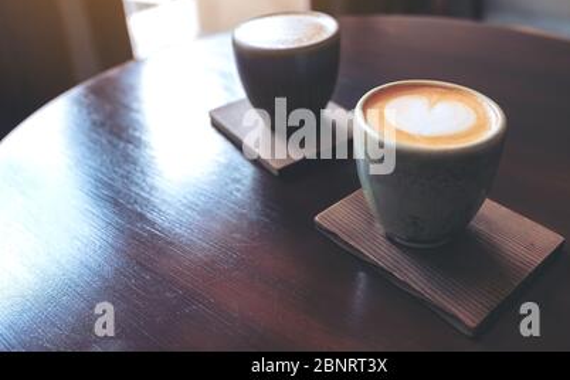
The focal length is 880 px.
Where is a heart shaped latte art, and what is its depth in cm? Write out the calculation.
Position in the image: (428, 116)
Edges: (384, 112), (475, 119)
Size in pixels = sqrt((475 - 384)**2 + (119 - 112)**2) = 91 px
Real size ~ 5.2 cm
Distance from the camera = focal length * real size / size in pixels = 880 * 5.2 / 91 = 50.3 cm
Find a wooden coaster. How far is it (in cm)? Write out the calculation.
Position in the image: (451, 264)
Edges: (315, 221), (536, 270)
Size in pixels = sqrt((536 - 315)**2 + (270 - 221)**2) = 226 px
Real size ~ 12.9 cm
Distance from the camera = focal length * real size / size in pixels = 880 * 12.9 / 226 = 50.2 cm
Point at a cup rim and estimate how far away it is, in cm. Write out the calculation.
Position in the image: (433, 149)
Edges: (355, 111), (506, 128)
Size in pixels = sqrt((506 - 355)**2 + (128 - 111)**2) = 152 px
Real size ~ 8.2 cm
Distance from the camera = focal length * real size / size in pixels = 880 * 8.2 / 152 = 47.5 cm
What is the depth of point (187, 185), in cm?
58.1
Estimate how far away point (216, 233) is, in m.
0.538
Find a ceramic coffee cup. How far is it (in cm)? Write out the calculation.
Position in the image: (427, 168)
Edges: (411, 246), (445, 82)
Size in pixels = sqrt((445 - 411)**2 + (246 - 82)**2) = 167 px
Real size ~ 9.1 cm
Distance from the camera = focal length * real size / size in pixels = 880 * 9.1 / 167 = 48.0 cm
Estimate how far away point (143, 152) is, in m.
0.619
